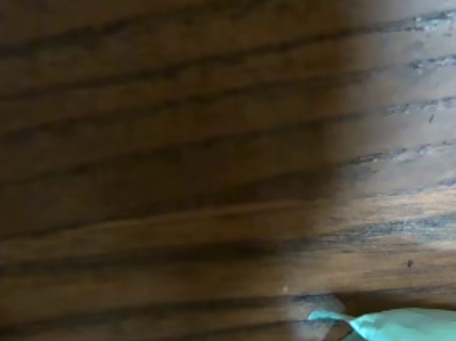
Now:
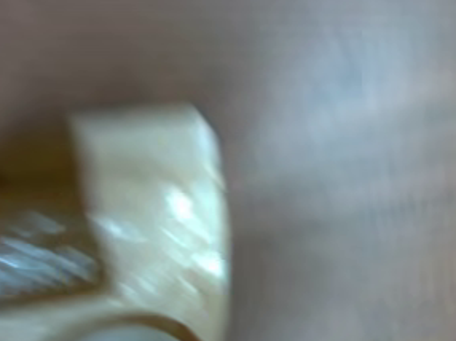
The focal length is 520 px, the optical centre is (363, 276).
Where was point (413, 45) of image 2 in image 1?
out of view
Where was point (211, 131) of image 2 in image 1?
out of view
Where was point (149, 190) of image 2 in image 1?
out of view
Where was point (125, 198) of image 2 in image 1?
out of view
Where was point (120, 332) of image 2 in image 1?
out of view
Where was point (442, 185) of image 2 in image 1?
out of view
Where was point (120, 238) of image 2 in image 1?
out of view
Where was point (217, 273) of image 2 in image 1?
out of view
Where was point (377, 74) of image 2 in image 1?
out of view
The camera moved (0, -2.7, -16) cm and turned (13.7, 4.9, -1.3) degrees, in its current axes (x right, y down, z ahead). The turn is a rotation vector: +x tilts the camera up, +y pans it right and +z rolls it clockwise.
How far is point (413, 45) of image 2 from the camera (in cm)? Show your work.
In image 1: out of view, so can't triangulate
Depth by eye ≈ 21.1 cm
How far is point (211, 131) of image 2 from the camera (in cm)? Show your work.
In image 1: out of view, so can't triangulate
Depth by eye ≈ 20.3 cm
